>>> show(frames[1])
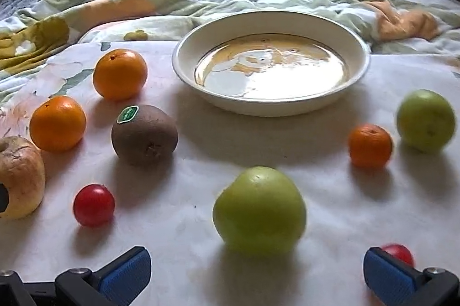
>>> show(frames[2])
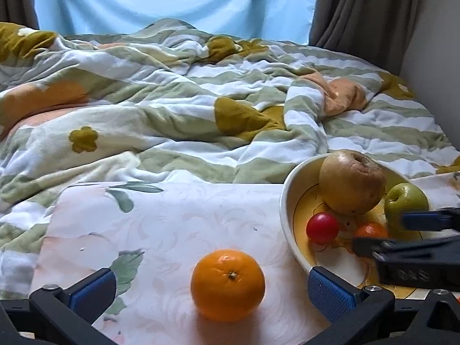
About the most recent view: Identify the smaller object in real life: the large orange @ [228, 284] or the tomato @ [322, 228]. The tomato
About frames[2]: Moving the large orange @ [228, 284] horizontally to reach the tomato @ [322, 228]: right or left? Right
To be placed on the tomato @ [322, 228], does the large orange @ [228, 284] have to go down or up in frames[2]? Up
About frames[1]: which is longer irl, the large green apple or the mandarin The large green apple
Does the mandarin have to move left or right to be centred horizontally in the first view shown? Left
